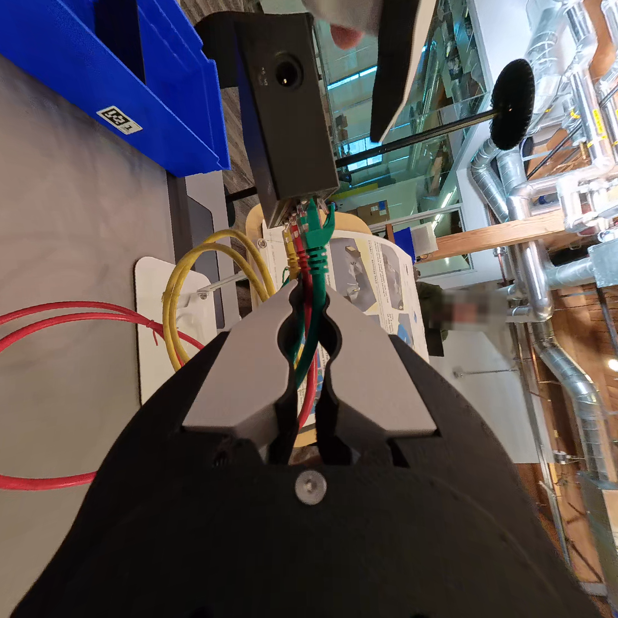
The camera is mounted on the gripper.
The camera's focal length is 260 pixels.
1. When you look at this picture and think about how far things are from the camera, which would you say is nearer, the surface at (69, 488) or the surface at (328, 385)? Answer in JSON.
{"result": "surface at (328, 385)"}
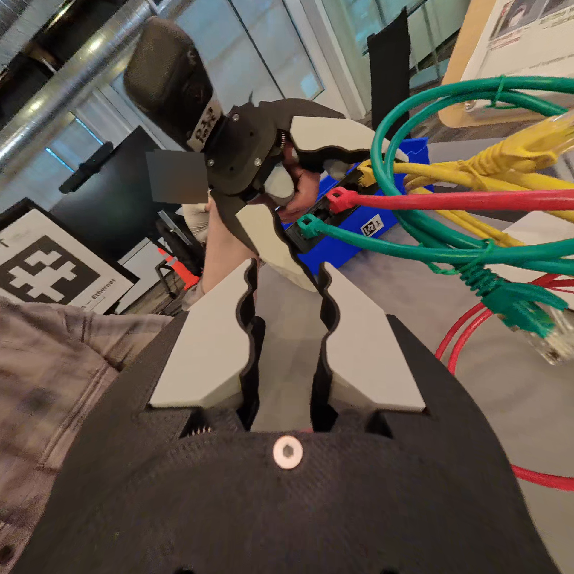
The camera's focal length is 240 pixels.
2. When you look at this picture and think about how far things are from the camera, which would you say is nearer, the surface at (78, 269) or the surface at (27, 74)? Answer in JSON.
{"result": "surface at (78, 269)"}
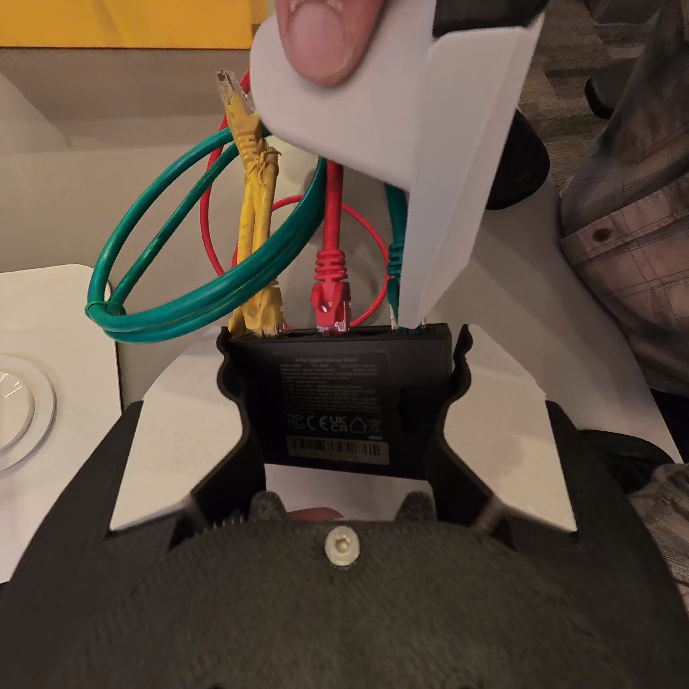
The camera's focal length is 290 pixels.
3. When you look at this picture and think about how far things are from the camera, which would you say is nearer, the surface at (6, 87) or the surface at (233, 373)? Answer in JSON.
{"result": "surface at (233, 373)"}
